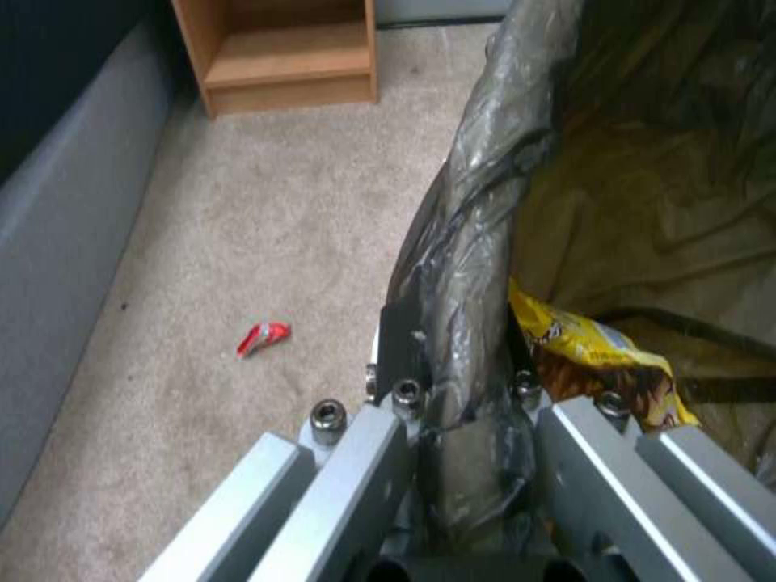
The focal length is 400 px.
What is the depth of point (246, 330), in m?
0.597
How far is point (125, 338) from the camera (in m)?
0.595
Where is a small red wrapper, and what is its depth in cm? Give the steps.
Location: (263, 337)
Endpoints: (238, 346), (287, 324)
Size in the image = √((287 − 238)² + (346 − 324)²) = 54 px
Physical size ≈ 7.3 cm
Depth = focal length × physical size / size in the image = 400 × 7.3 / 54 = 54.1 cm
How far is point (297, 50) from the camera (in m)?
0.929
